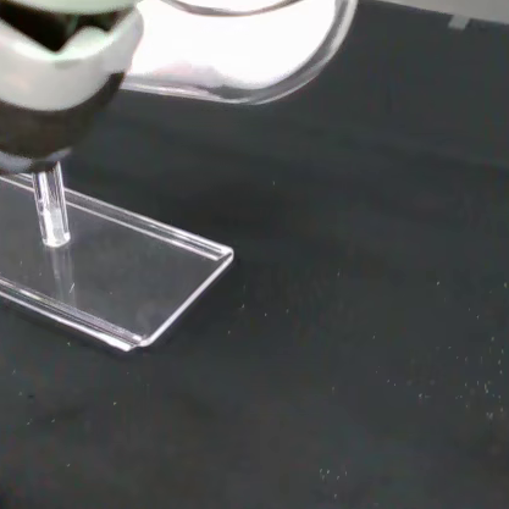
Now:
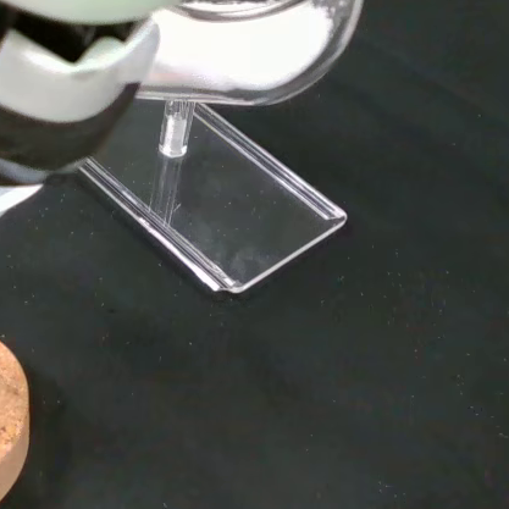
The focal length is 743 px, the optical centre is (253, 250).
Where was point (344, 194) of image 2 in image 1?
[227, 233]
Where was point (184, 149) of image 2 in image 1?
[68, 235]
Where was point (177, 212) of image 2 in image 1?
[73, 292]
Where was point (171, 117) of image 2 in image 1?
[46, 211]
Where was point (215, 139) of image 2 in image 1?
[95, 219]
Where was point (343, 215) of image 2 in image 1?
[230, 251]
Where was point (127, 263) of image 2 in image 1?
[36, 350]
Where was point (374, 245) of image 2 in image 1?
[265, 270]
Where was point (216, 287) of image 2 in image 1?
[127, 347]
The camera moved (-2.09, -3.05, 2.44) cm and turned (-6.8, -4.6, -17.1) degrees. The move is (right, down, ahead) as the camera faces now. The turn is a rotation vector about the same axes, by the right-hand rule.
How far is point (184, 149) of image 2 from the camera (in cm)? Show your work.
Match in image 1: (68, 235)
Lens distortion: small
With the camera's turn undone = (68, 235) rotated by (6.8, 4.6, 17.1) degrees = (153, 103)
Parallax in y = 103 - 149 = -46 px
Pixels from centre = 103 - 250 = -147 px
Depth = (focal length · move down - pixels from centre · move ahead) / parallax = (743 · (-3.05) - (-147) · 2.44) / (-46) = (-2266.15 - (-358.68)) / (-46) = -1907.47 / (-46) = 41.5 cm
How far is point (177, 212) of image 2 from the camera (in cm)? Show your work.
Match in image 1: (73, 292)
Lens distortion: small
With the camera's turn undone = (73, 292) rotated by (6.8, 4.6, 17.1) degrees = (142, 160)
Parallax in y = 160 - 212 = -52 px
Pixels from centre = 160 - 250 = -90 px
Depth = (focal length · move down - pixels from centre · move ahead) / parallax = (743 · (-3.05) - (-90) · 2.44) / (-52) = (-2266.15 - (-219.6)) / (-52) = -2046.55 / (-52) = 39.4 cm
